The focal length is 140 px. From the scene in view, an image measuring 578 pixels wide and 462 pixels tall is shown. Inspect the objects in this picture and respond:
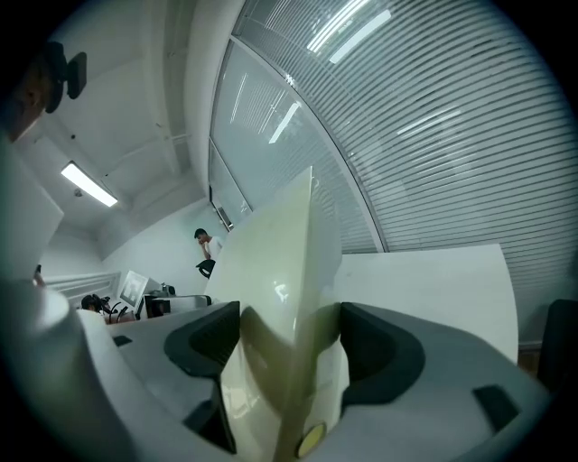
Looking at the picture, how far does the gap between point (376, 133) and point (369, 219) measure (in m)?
0.33

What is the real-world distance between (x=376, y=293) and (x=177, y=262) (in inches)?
128.68

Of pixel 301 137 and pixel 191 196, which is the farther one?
pixel 191 196

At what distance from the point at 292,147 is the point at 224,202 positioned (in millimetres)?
1670

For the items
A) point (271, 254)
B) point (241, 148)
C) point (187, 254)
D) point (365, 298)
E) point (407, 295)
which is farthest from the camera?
point (187, 254)

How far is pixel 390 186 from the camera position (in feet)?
1.34

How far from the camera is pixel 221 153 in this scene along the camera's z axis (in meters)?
1.26

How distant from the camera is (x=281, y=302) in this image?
0.07 m

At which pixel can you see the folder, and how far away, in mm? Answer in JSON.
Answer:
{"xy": [284, 298], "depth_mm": 71}

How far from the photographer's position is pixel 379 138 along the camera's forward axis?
0.35 m

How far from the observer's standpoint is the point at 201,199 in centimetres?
279.8

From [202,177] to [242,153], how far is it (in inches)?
73.77

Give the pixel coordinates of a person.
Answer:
[209, 245]

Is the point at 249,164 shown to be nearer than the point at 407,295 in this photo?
No

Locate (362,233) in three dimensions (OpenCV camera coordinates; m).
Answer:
(0.343, 0.006, 0.591)

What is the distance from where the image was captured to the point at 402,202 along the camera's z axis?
1.310ft

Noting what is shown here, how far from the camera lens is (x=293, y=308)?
2.53 inches

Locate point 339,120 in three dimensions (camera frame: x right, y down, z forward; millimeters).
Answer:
(188, -420, 412)

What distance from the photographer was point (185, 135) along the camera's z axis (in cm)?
167.0
